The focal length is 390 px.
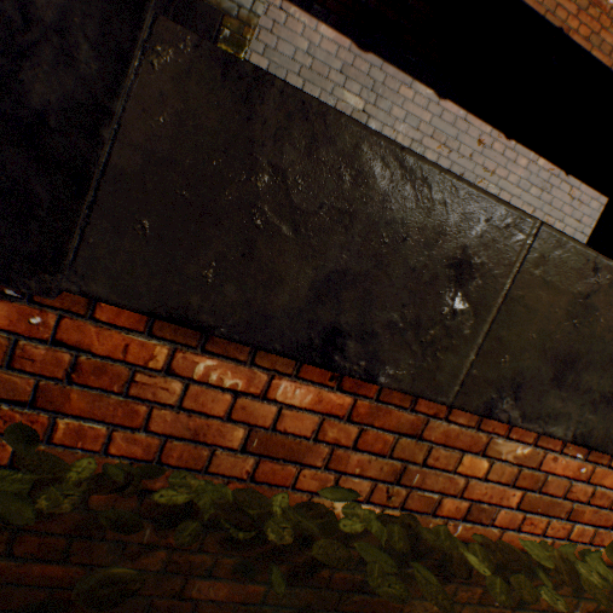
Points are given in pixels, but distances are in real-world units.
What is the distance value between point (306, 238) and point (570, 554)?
1.94 meters

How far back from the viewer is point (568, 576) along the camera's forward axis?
5.54 feet

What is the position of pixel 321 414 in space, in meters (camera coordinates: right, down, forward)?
(0.05, 0.36, 1.34)

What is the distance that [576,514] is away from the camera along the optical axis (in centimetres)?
185

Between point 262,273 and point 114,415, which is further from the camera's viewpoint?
point 114,415

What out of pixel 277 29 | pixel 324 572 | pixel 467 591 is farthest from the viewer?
pixel 277 29

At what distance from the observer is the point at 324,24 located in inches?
117

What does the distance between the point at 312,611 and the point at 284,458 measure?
28.3 inches

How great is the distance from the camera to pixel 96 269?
0.96 meters

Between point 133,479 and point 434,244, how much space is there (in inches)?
45.6

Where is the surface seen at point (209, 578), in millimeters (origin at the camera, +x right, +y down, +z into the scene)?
(-341, 949, 1415)

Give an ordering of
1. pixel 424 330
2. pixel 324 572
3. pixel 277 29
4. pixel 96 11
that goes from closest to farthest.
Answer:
pixel 96 11
pixel 424 330
pixel 324 572
pixel 277 29

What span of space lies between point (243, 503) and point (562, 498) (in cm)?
144

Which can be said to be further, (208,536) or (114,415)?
(208,536)

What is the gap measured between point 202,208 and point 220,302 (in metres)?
0.26

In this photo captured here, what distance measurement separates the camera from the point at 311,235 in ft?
3.53

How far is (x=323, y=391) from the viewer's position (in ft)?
4.31

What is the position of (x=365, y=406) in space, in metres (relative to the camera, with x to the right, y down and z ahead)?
(0.21, 0.34, 1.38)

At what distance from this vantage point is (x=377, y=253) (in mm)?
1145

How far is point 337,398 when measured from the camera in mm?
1336

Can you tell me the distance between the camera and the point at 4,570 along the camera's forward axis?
1205 millimetres

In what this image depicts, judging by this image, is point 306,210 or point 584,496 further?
point 584,496

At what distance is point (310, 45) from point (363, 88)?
0.56 metres
